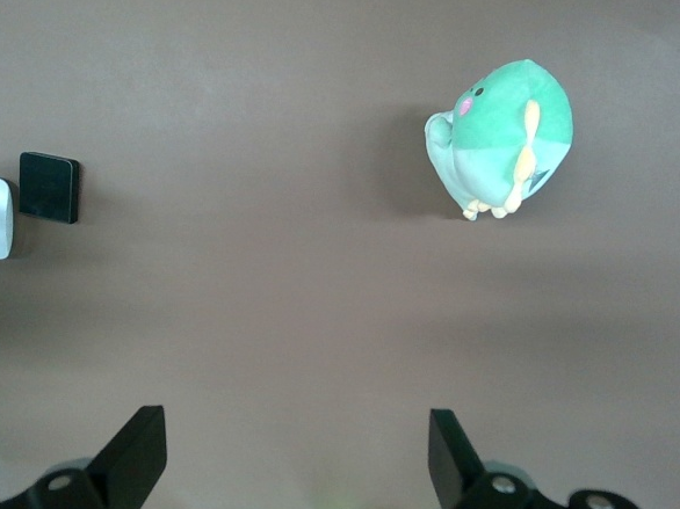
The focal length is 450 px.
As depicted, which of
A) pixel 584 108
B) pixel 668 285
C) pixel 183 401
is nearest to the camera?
pixel 584 108

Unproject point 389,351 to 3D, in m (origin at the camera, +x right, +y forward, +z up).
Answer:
(0.067, 0.618, -0.134)

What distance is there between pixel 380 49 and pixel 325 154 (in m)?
0.140

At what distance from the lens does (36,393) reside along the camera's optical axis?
66.3 cm

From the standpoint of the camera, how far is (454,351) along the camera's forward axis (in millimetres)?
612

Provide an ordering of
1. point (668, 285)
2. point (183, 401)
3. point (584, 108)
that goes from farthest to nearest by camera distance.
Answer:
1. point (183, 401)
2. point (668, 285)
3. point (584, 108)

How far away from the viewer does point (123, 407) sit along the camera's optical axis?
660mm

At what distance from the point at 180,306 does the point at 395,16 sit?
465 mm

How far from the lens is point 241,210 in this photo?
58.7cm

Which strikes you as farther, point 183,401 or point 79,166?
point 183,401

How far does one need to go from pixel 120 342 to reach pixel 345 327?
0.326 m

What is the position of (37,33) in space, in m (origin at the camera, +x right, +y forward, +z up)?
(-0.380, 0.553, 0.279)

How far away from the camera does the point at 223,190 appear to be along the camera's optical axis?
583 millimetres

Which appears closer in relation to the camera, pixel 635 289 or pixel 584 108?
pixel 584 108

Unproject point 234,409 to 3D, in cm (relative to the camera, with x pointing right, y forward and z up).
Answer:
(-15.3, 64.9, -22.7)

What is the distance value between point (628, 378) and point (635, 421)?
0.216 feet

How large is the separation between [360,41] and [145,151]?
1.001 ft

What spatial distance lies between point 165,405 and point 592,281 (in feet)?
2.027

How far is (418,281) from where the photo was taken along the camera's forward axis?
595 mm

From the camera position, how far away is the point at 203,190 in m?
0.584

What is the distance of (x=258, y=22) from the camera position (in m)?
0.537

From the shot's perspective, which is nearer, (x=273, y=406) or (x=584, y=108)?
(x=584, y=108)

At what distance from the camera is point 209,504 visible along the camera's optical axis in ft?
2.254
